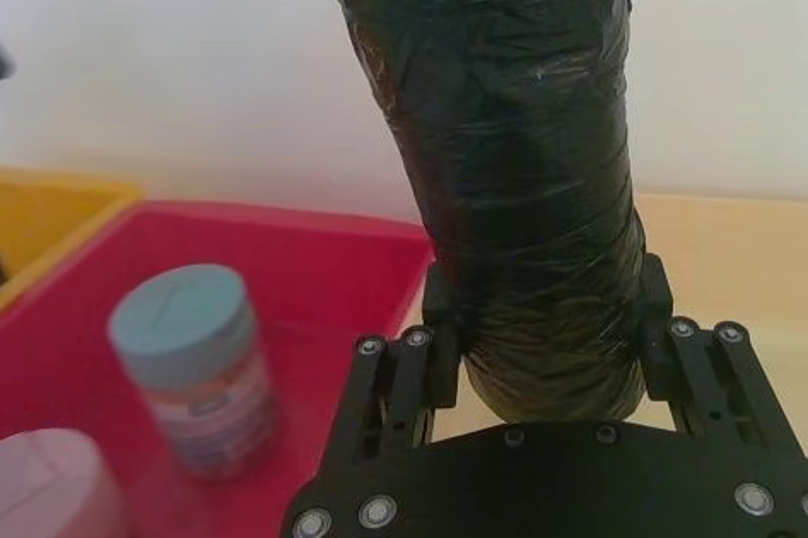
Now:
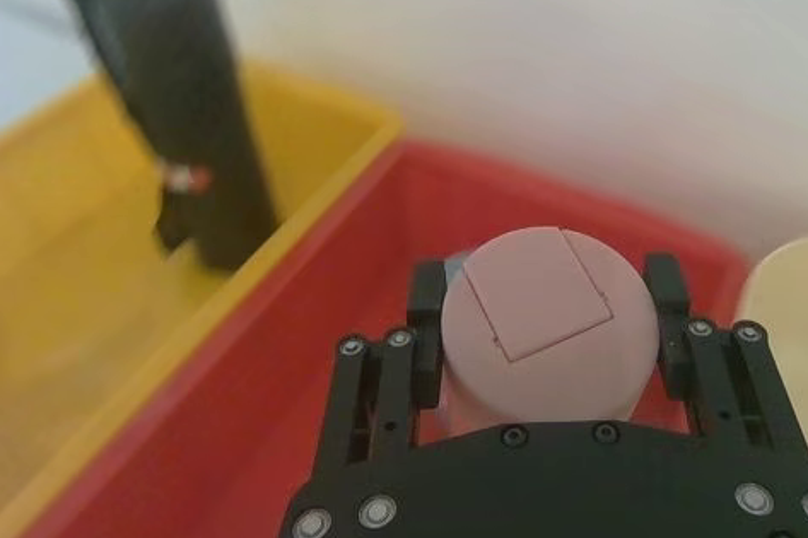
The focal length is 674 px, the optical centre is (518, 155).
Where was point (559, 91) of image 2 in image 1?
[281, 135]
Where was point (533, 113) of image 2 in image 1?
[268, 163]
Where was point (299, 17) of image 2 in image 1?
[42, 121]
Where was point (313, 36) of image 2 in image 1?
[59, 137]
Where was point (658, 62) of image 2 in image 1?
[348, 87]
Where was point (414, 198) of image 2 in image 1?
[157, 257]
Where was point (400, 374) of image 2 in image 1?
on the gripper
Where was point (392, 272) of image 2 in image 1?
hidden
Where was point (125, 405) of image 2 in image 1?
out of view
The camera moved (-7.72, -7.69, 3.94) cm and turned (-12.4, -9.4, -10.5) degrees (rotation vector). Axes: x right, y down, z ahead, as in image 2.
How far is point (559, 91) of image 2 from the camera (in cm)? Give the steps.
Same point in image 1: (281, 135)
Lens distortion: small
With the camera's turn undone = (281, 135) rotated by (12.4, 9.4, 10.5) degrees = (414, -43)
Parallax in x = 414 − 559 = -145 px
Pixels from centre = 414 − 518 = -104 px
Depth = (focal length × move right − pixels from centre × move ahead) / parallax = (674 × (-7.72) − (-104) × 3.94) / (-145) = (-5203.28 − (-409.76)) / (-145) = -4793.52 / (-145) = 33.1 cm
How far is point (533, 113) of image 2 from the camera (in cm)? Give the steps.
Same point in image 1: (268, 163)
Lens distortion: small
With the camera's turn undone = (268, 163) rotated by (12.4, 9.4, 10.5) degrees = (398, -17)
Parallax in x = 398 − 533 = -135 px
Pixels from centre = 398 − 518 = -120 px
Depth = (focal length × move right − pixels from centre × move ahead) / parallax = (674 × (-7.72) − (-120) × 3.94) / (-135) = (-5203.28 − (-472.8)) / (-135) = -4730.48 / (-135) = 35.0 cm
